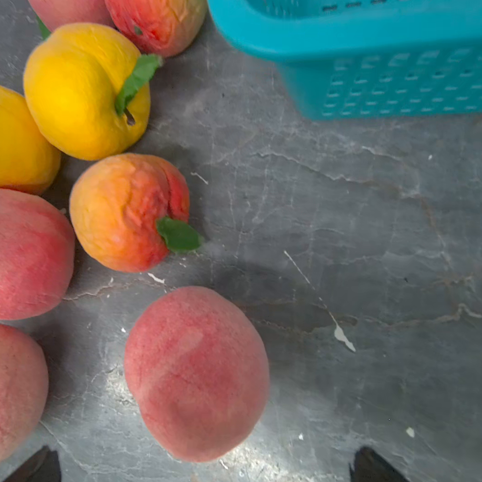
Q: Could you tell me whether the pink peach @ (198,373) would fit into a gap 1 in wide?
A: No.
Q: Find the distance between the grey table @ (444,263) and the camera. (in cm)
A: 17.5
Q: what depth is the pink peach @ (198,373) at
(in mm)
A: 130
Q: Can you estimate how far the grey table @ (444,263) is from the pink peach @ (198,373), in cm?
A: 15.1
